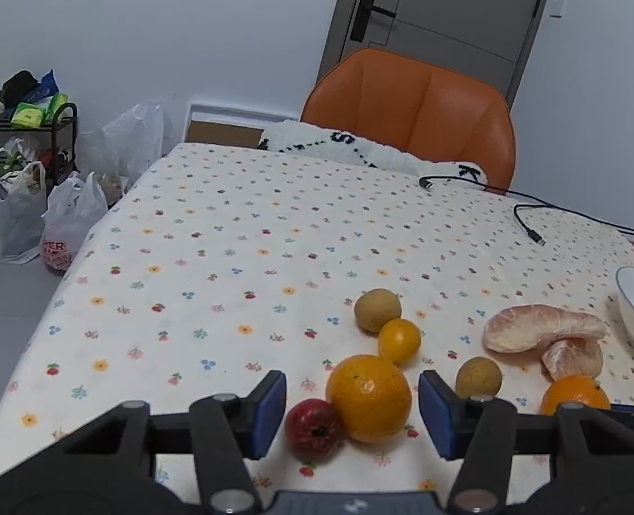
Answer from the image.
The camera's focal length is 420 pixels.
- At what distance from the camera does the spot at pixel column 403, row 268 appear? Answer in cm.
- 32.7 cm.
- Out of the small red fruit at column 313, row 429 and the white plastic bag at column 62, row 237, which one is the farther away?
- The white plastic bag.
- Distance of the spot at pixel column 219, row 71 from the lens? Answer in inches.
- 60.8 in.
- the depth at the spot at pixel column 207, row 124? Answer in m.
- 1.553 m.
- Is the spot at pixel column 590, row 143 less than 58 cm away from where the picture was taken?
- Nope.
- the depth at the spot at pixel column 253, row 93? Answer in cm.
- 161.1 cm.
